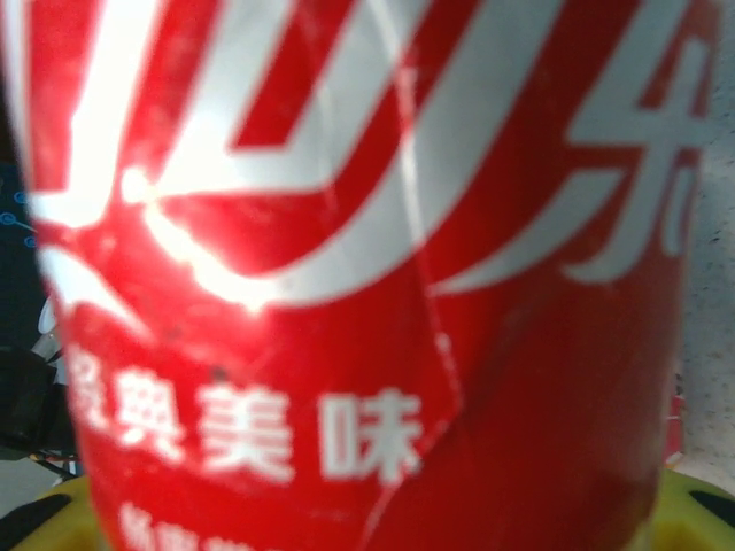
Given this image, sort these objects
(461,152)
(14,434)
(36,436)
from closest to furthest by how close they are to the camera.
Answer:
1. (461,152)
2. (14,434)
3. (36,436)

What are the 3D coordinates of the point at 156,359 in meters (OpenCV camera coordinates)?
(-0.025, 0.010, 0.054)

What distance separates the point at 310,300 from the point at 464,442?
2.4cm

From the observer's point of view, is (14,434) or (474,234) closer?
(474,234)

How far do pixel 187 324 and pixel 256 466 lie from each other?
18mm

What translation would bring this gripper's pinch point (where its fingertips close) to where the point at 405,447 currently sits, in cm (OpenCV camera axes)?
(0.3, -1.6, -4.2)

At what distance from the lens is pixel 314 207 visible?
0.159 feet

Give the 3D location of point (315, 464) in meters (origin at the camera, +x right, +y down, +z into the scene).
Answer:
(-0.006, 0.021, 0.051)

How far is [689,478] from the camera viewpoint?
65 millimetres

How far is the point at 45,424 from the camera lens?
415mm

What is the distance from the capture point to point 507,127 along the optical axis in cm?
4.9

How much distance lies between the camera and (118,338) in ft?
0.179

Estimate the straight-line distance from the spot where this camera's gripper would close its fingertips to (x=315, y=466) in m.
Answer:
0.044

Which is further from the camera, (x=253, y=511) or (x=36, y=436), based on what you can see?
(x=36, y=436)

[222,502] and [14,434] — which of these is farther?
[14,434]

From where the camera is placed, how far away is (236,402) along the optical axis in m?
0.052

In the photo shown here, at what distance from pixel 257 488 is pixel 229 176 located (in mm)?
36

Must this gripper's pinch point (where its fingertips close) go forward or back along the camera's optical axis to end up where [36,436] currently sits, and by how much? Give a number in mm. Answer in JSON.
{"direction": "forward", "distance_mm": 307}

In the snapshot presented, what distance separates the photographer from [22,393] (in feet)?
1.281

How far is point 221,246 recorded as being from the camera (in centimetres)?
5.0

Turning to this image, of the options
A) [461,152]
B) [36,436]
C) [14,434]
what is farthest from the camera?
[36,436]

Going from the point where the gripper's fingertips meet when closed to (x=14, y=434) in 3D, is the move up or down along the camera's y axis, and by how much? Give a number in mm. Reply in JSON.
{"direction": "down", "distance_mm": 96}

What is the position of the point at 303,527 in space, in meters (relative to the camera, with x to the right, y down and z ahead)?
(-0.008, 0.029, 0.052)

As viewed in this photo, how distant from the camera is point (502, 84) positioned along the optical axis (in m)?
0.048

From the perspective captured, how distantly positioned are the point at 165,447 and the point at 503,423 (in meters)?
0.041

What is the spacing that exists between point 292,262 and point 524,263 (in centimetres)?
2.6

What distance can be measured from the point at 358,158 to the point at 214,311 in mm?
23
